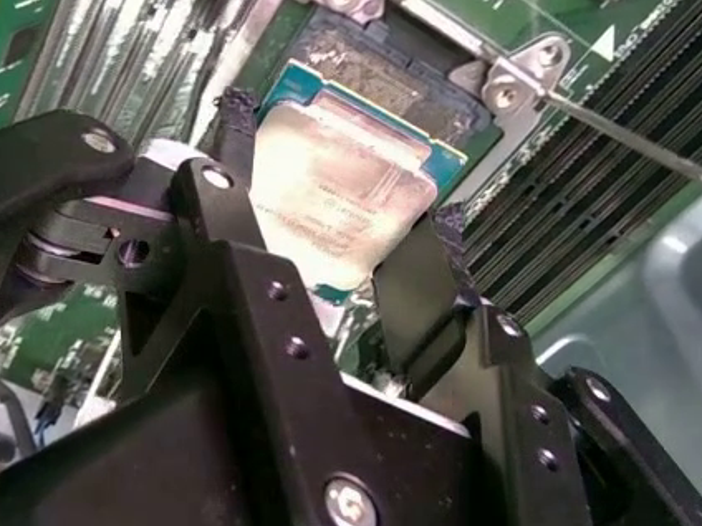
Operator: Judging from the image, how far is the surface at (275,488) from the surface at (247,177) (cm)?
Robot: Between the surface at (275,488) and the surface at (247,177), the distance is 6.9 centimetres.
Operator: Tell me how far it is between the surface at (265,164) and the surface at (133,179). Measure in cm.
Robot: The segment joining the surface at (265,164) and the surface at (133,179) has a length of 4.0 centimetres.
Operator: How far is the surface at (694,81) from me, looking through this camera (cm)?
Robot: In this image, the depth of the surface at (694,81) is roughly 16.5 centimetres.
Operator: Please tell me whether the surface at (224,25) or the surface at (133,179) is farther from the camera.
Robot: Between the surface at (224,25) and the surface at (133,179), the object deeper in the scene is the surface at (224,25).
Operator: Guess how far the surface at (265,164) is from the lens. Measure in cm.
Robot: The surface at (265,164) has a depth from the camera of 14.0 centimetres.
Operator: Find the depth of the surface at (247,177). Measure in cm.
Robot: Seen from the camera, the surface at (247,177) lies at a depth of 11.9 centimetres.
Operator: I need the actual distance from the surface at (224,25) to the surface at (341,191), not the on-screen one. Measure in cm.
Robot: The direct distance between the surface at (224,25) and the surface at (341,191) works out to 4.8 centimetres.
Operator: what is distance of the surface at (275,488) to the camera
Measure in cm.
Robot: The camera sees the surface at (275,488) at a depth of 6.2 centimetres.
